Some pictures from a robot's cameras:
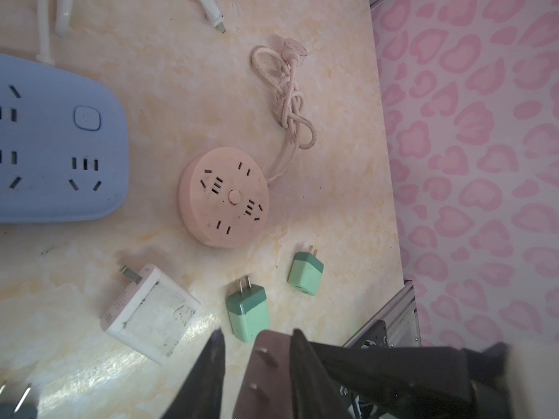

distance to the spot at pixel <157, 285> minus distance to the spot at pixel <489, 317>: -39.6 cm
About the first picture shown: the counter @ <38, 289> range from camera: 15.0 cm
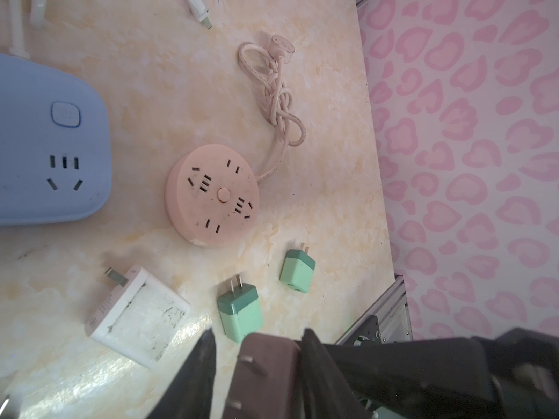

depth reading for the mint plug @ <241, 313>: 24.4 cm
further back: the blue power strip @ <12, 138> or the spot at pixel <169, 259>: The spot at pixel <169, 259>
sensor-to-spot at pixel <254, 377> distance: 7.7 cm
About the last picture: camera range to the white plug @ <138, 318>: 16.8 cm
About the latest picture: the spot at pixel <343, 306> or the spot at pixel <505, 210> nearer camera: The spot at pixel <343, 306>
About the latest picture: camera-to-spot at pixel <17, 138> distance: 12.8 cm
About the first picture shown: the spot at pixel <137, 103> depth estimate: 20.6 cm
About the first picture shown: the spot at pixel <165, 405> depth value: 20.6 cm
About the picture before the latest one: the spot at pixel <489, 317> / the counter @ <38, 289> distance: 78.9 cm
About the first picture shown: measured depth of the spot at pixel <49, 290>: 15.4 cm
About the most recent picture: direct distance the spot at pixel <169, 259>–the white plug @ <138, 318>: 6.0 cm
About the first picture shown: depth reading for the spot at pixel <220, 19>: 25.4 cm
